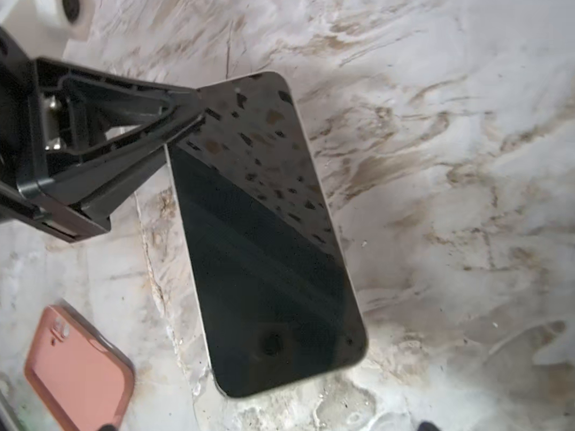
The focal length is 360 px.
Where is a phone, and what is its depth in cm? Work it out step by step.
Location: (262, 242)
Endpoints: (211, 86), (297, 381)
Span in pixels = sqrt((297 - 211)^2 + (381 - 86)^2) = 307 px
Physical span ≈ 14.6 cm
Depth = focal length * physical span / span in pixels = 360 * 14.6 / 307 = 17.1 cm
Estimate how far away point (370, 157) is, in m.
0.227
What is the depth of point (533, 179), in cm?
17.9
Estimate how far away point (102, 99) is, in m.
0.185
